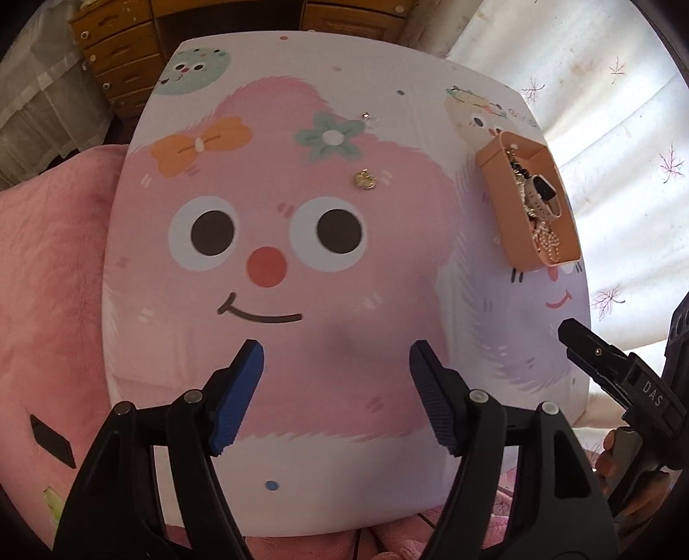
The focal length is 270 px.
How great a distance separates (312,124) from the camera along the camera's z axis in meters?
0.254

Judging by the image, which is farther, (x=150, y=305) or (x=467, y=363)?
(x=467, y=363)

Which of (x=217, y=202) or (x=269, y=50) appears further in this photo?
(x=269, y=50)

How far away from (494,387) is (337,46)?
0.505 metres

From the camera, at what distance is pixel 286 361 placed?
0.674ft

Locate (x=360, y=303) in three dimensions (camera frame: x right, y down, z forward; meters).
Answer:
(0.020, 0.029, 0.226)

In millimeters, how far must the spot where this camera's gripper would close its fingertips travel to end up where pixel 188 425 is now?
85

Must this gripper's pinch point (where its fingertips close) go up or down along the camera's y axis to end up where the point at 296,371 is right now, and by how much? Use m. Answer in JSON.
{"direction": "down", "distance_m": 0.049}

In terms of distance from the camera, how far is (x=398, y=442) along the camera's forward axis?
0.680 feet

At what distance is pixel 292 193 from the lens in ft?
0.767

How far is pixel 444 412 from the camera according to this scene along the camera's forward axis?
73 millimetres

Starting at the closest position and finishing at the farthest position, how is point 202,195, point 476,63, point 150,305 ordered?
point 150,305 < point 202,195 < point 476,63

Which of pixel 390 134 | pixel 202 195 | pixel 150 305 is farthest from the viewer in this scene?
pixel 390 134

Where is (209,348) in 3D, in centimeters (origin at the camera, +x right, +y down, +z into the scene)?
(-10.7, 6.5, 19.5)

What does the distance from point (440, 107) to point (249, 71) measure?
0.262m

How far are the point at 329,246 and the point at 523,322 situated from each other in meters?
0.250

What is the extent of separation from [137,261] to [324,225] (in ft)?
0.594

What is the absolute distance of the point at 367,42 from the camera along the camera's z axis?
0.310 meters

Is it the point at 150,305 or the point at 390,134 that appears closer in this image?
the point at 150,305

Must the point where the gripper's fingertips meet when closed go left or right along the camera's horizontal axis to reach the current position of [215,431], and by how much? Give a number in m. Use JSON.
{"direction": "left", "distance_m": 0.036}

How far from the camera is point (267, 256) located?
0.219 metres

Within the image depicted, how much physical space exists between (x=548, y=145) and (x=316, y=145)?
18.75 inches

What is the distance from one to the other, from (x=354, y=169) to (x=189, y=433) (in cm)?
25.1

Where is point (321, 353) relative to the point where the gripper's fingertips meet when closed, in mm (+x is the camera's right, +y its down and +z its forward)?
(-14, 34, 81)

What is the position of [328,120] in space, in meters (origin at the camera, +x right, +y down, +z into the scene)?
(-0.010, -0.164, 0.258)

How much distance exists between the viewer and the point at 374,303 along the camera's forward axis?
8.99 inches

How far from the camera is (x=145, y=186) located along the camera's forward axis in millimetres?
207
